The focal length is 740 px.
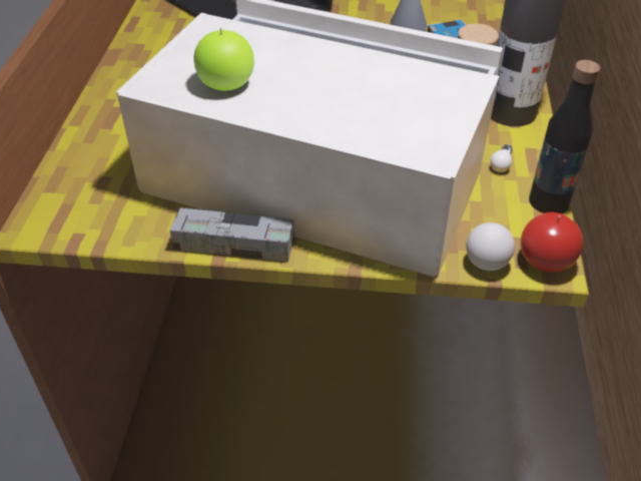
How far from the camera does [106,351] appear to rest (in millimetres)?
1530

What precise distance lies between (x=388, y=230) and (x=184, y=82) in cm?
34.6

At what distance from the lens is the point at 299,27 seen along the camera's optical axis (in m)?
1.212

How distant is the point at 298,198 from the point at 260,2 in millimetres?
398

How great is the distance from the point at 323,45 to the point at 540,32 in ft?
1.082

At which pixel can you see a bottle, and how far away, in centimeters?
[565,144], 99.9 centimeters

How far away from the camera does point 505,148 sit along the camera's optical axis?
1.161 m

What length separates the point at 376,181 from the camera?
0.928 m

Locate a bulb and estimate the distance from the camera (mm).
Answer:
(502, 158), 1134 mm

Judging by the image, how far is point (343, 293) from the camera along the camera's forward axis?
1989 millimetres

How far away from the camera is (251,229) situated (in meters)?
1.011

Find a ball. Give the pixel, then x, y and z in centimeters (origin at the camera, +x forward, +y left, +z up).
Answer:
(490, 247), at (96.5, -22.1, -0.8)

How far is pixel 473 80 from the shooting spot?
40.46 inches

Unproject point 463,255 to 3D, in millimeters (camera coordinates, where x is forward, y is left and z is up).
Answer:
(1030, -198, -20)

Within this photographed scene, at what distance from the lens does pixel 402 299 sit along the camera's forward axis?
6.475 ft

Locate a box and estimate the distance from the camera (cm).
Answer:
[232,234], 100.4 cm

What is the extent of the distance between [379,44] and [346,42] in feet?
0.179

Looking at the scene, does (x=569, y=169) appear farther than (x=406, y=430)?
No

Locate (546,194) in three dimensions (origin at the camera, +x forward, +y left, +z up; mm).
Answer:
(1066, -325, 66)

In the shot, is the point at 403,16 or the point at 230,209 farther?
the point at 403,16

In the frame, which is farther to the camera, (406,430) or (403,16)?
(406,430)
